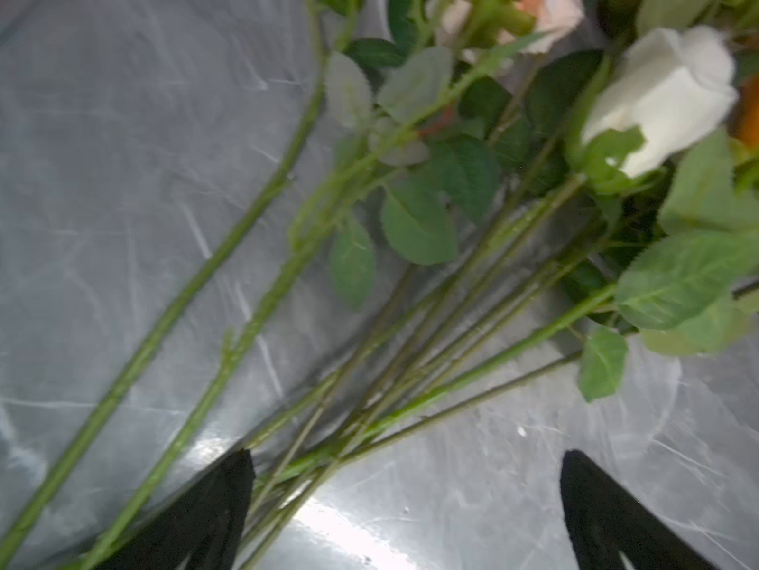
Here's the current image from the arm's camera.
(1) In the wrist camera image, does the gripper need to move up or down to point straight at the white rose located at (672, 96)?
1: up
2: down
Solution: 1
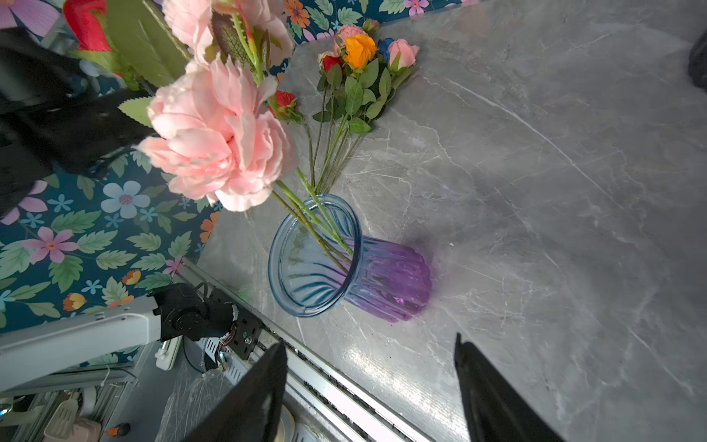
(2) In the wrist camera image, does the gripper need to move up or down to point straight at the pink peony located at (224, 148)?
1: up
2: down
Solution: 1
